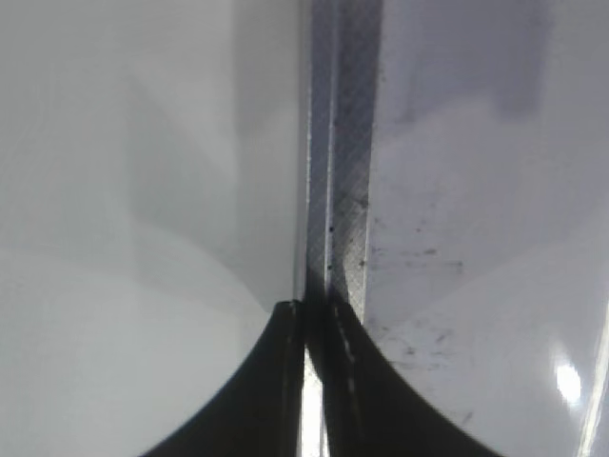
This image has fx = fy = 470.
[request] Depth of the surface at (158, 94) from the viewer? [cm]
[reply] 11.1 centimetres from the camera.
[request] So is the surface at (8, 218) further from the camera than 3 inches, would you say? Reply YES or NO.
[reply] YES
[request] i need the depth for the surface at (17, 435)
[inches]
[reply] The depth is 5.1 inches.
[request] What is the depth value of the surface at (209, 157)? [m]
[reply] It's 0.116 metres away.
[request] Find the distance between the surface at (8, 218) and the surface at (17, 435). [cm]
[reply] approx 6.2 centimetres
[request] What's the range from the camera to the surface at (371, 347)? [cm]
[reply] 9.3 centimetres.
